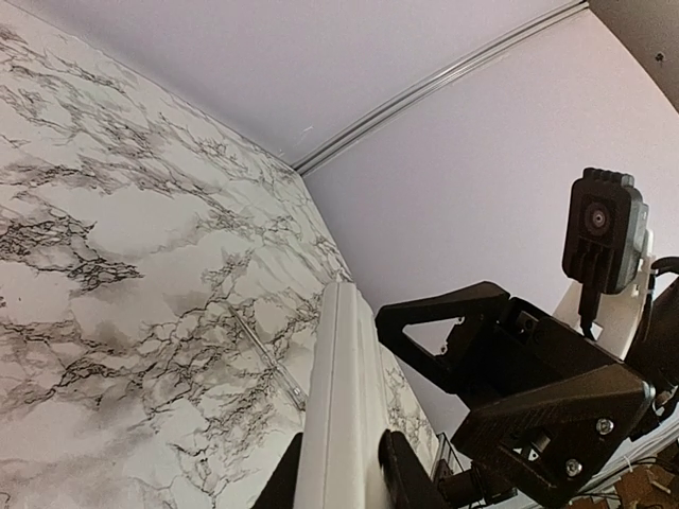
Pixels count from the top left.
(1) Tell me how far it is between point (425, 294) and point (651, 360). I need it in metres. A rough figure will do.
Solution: About 0.62 m.
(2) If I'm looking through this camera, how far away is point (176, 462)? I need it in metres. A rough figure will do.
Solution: Around 0.19 m.
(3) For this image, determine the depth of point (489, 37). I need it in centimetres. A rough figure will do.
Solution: 73 cm or so.
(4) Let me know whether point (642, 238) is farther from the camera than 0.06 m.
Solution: Yes.
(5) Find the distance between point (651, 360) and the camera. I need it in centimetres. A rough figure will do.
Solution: Around 15 cm.
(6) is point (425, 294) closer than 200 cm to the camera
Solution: Yes.
